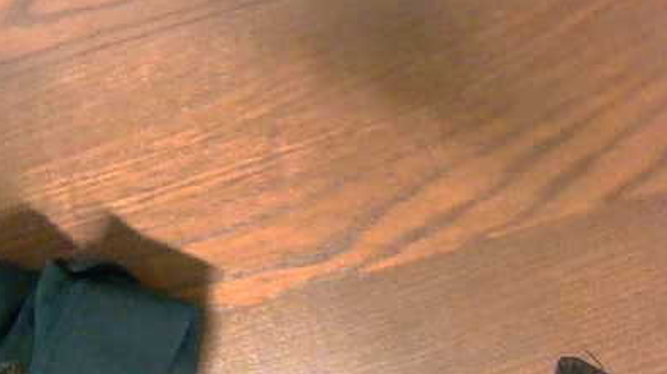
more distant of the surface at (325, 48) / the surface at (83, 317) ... The surface at (325, 48).
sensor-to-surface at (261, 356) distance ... 32.1 centimetres.
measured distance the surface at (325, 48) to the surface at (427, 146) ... 9.1 centimetres.
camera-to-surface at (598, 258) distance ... 31.8 centimetres.
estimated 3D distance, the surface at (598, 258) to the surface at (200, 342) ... 23.2 centimetres.
